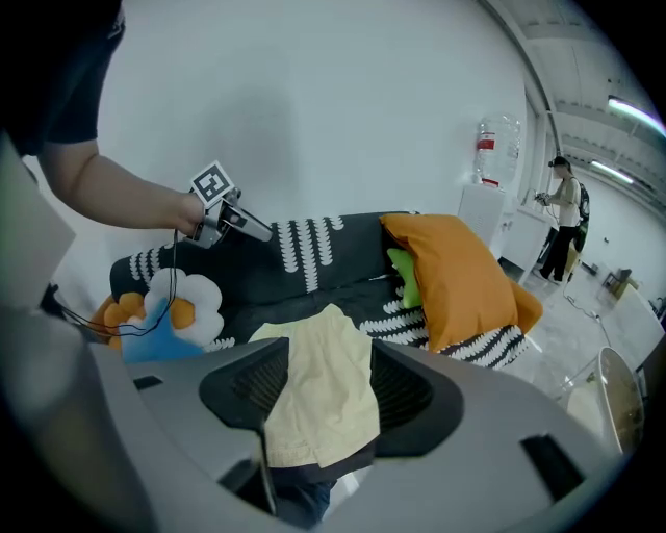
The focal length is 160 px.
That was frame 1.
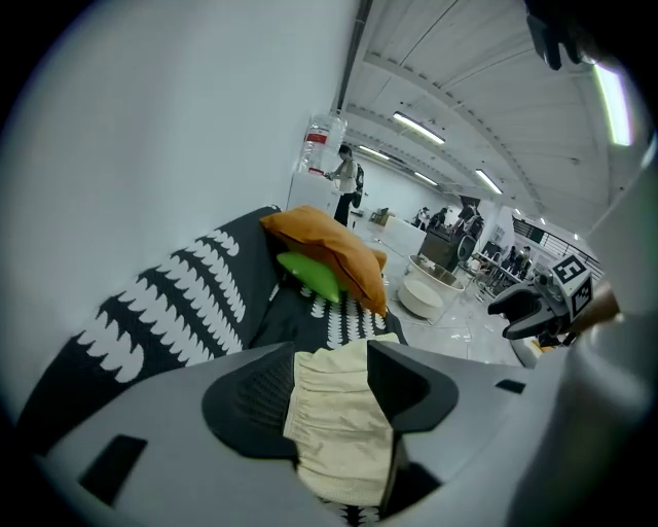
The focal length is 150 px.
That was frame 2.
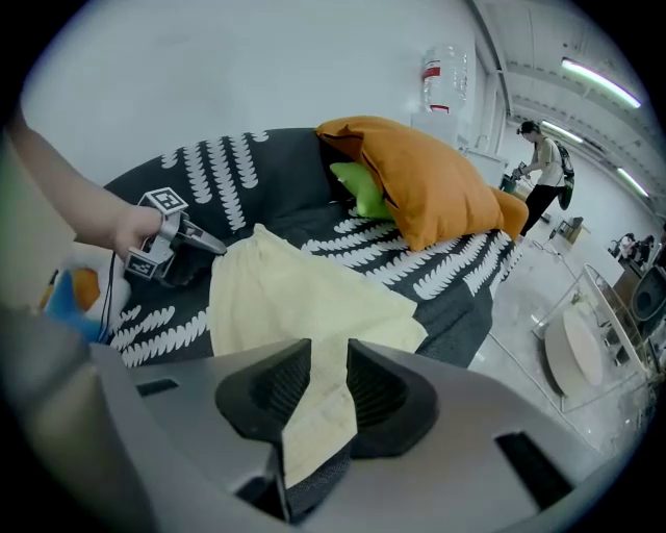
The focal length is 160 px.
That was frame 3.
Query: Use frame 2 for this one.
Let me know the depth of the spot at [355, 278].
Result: approx. 19.7 inches
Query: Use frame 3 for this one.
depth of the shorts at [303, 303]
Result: approx. 8.3 inches
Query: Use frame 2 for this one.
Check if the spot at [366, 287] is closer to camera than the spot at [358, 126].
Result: yes
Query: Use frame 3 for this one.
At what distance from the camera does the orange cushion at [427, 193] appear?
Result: approx. 8.0 inches
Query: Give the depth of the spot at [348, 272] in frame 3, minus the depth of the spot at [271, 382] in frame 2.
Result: 7.0 inches
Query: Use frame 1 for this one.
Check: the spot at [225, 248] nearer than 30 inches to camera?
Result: yes
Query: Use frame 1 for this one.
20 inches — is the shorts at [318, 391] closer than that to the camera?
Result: yes
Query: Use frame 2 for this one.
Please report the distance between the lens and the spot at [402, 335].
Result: approx. 23.6 inches
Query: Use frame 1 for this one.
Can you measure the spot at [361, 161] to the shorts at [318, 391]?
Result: approx. 30.0 inches
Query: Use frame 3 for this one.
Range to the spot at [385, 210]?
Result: approx. 14.7 inches
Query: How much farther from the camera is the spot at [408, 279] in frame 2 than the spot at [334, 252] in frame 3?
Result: 50.4 inches
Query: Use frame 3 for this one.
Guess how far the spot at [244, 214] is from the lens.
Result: approx. 16.5 inches
